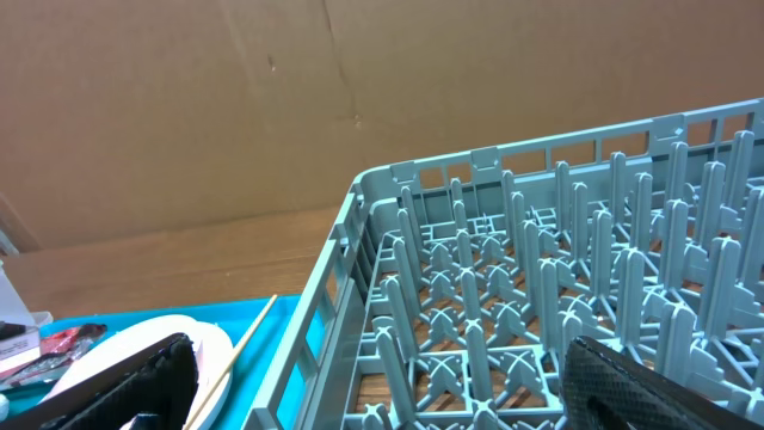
how far sideways is the grey dish rack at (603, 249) from the tool tip
(in centimetres) No need to be exact. Reply in plain English.

The left/right displacement of the grey dish rack relative to the tool tip is 18 centimetres to the right.

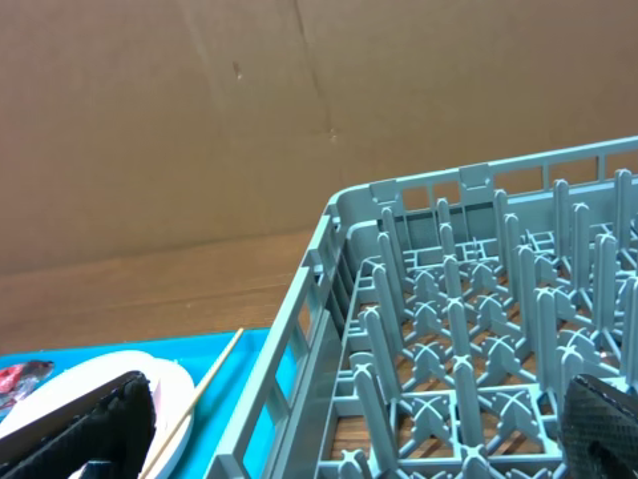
how far sideways is the teal tray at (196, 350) from the tool tip
(in centimetres) No need to be exact. Reply in plain English.

The left/right displacement of the teal tray relative to the tool tip is 16 centimetres to the left.

